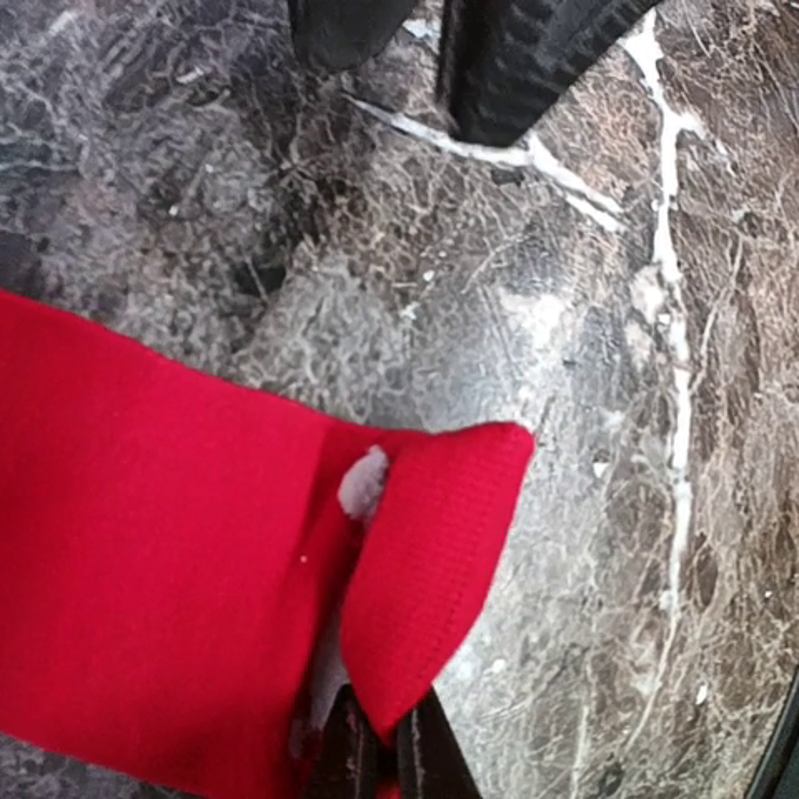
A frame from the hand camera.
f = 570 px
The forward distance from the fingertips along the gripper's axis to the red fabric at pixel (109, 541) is 1.0 centimetres.
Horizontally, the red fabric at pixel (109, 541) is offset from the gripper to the left.
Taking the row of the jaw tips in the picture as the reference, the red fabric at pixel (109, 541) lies above it.
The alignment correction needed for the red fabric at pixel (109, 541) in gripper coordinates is 4.7 centimetres to the left and 2.6 centimetres up.
